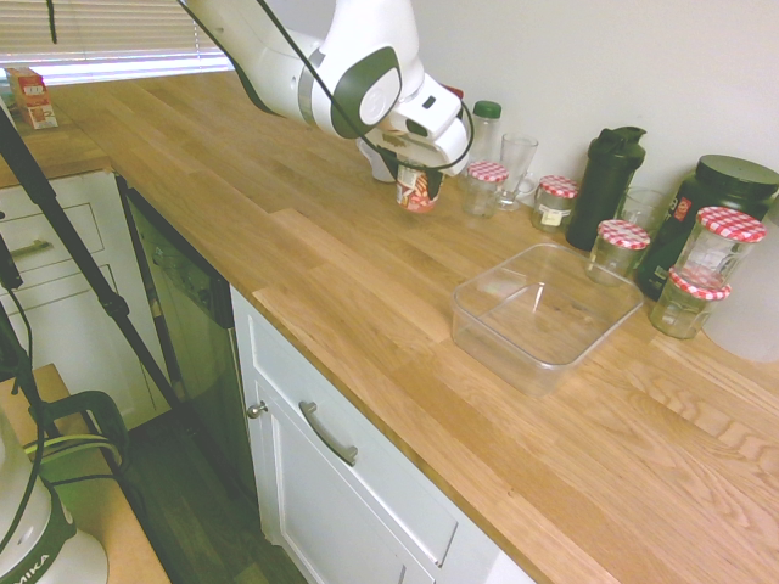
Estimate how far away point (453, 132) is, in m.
0.617
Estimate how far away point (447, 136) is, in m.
0.613
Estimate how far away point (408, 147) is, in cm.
68.5
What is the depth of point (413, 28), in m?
0.533
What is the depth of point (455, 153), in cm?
63.4
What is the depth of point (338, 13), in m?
0.490
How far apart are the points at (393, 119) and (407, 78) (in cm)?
5.5
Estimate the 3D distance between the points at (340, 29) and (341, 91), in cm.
6.4
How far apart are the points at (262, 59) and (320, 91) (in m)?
0.088
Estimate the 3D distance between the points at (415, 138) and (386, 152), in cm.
10.1
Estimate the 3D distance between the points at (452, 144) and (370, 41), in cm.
17.4
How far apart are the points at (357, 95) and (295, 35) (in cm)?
11.1
